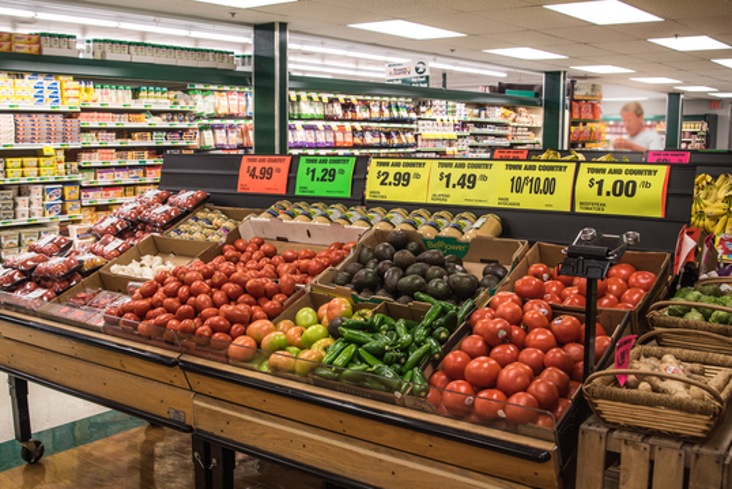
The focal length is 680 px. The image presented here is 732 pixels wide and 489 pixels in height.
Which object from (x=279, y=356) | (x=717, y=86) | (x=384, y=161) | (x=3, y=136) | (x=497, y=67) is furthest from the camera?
(x=717, y=86)

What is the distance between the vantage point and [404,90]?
420 inches

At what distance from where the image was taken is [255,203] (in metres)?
4.41

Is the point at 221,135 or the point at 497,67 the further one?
the point at 497,67

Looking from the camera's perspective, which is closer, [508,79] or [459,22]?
[459,22]

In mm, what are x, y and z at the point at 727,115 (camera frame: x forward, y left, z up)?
(24444, -12690, 4544)

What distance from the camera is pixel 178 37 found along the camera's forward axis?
1057 cm

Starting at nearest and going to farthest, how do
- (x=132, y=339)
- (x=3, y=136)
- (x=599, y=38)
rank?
(x=132, y=339)
(x=3, y=136)
(x=599, y=38)

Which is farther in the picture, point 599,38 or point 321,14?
point 599,38

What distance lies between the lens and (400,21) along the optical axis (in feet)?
25.7

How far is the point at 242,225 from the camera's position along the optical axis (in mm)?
3876

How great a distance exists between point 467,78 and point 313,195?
48.6ft

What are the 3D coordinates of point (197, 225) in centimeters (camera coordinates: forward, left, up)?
(417, 105, 12)

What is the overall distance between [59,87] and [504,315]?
583cm

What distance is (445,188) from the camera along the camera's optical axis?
139 inches

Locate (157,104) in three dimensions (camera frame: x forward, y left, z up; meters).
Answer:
(7.86, 2.46, 1.65)

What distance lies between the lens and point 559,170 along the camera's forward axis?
3.16 metres

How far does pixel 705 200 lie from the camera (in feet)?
15.7

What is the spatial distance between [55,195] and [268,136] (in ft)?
8.22

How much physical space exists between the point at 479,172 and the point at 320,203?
101cm

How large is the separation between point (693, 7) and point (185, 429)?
22.2ft

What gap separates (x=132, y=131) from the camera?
26.4 ft

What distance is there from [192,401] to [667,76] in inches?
574
